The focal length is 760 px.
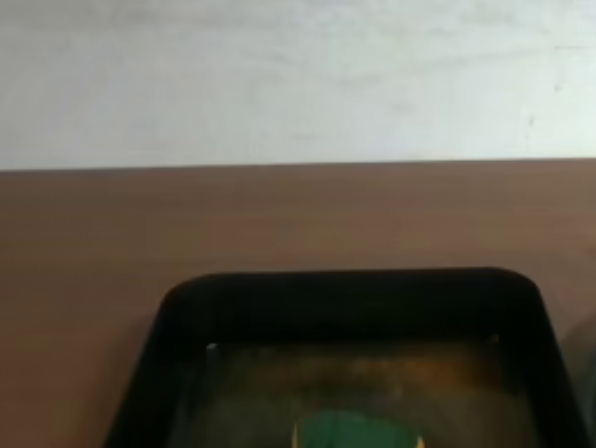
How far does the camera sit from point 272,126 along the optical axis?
62.5cm

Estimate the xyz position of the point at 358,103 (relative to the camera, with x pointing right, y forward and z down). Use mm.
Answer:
(50, 609, -96)

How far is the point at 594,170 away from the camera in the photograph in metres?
0.593

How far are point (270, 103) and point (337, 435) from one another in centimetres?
37.0

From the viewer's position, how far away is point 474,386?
0.363 metres

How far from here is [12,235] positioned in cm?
55.5

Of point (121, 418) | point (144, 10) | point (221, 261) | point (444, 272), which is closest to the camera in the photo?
point (121, 418)

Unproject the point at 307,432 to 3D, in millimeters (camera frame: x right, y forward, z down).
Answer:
(4, 298, 83)

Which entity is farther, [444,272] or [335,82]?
[335,82]

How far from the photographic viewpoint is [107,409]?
1.253 feet

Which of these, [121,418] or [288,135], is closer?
[121,418]

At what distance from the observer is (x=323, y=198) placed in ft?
1.890

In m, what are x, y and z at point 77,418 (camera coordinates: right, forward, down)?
(-0.104, 0.379, 0.094)

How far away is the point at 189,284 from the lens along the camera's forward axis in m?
0.397

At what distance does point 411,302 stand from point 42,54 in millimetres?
375

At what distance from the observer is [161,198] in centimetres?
59.4

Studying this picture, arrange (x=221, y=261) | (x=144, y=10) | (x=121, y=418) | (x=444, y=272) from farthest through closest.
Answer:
1. (x=144, y=10)
2. (x=221, y=261)
3. (x=444, y=272)
4. (x=121, y=418)

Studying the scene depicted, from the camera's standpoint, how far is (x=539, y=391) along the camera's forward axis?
0.336 m

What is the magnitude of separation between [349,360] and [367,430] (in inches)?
3.83

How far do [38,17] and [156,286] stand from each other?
248 millimetres

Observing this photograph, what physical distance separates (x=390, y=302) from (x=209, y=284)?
0.093 meters

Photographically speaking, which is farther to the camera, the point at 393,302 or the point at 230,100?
the point at 230,100

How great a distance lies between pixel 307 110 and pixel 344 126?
3.2 centimetres
